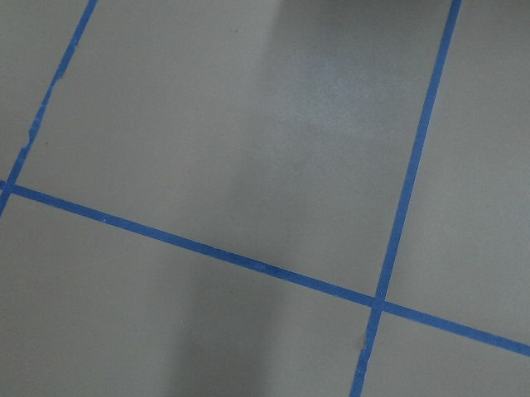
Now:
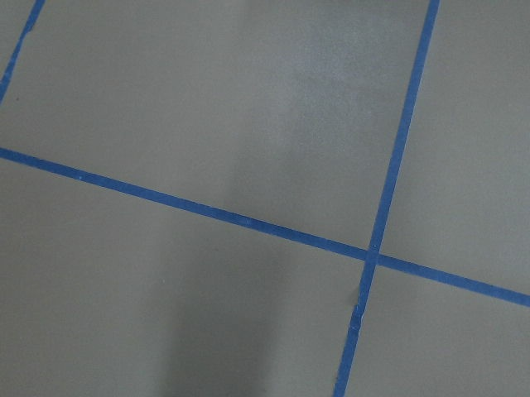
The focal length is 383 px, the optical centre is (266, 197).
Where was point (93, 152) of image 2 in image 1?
[118, 196]
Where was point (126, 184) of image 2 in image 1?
[148, 228]
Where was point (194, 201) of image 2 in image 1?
[211, 245]
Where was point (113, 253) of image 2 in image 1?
[134, 293]
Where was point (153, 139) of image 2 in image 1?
[174, 185]
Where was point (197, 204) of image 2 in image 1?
[214, 249]
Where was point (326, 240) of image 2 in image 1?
[335, 286]
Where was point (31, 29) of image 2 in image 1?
[61, 77]
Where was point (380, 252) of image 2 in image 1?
[386, 299]
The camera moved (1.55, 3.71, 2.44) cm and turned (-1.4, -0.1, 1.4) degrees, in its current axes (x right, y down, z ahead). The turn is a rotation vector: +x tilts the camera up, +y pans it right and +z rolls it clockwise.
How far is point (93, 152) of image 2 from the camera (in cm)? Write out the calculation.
Match in image 1: (118, 196)
Lens distortion: small
Corrected for the turn = (118, 196) rotated by (1.4, 0.1, -1.4) degrees = (119, 190)
Shift in y = 190 - 152 = 38 px
Pixels from centre = 190 - 197 = -7 px
Depth = (focal length * move down - pixels from centre * move ahead) / shift = (383 * 3.71 - (-7) * 2.44) / 38 = (1420.93 - (-17.08)) / 38 = 1438.01 / 38 = 37.8 cm
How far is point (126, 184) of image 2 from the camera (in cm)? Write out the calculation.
Match in image 1: (148, 228)
Lens distortion: small
Corrected for the turn = (148, 228) rotated by (1.4, 0.1, -1.4) degrees = (150, 221)
Shift in y = 221 - 184 = 37 px
Pixels from centre = 221 - 197 = 24 px
Depth = (focal length * move down - pixels from centre * move ahead) / shift = (383 * 3.71 - 24 * 2.44) / 37 = (1420.93 - 58.56) / 37 = 1362.37 / 37 = 36.8 cm
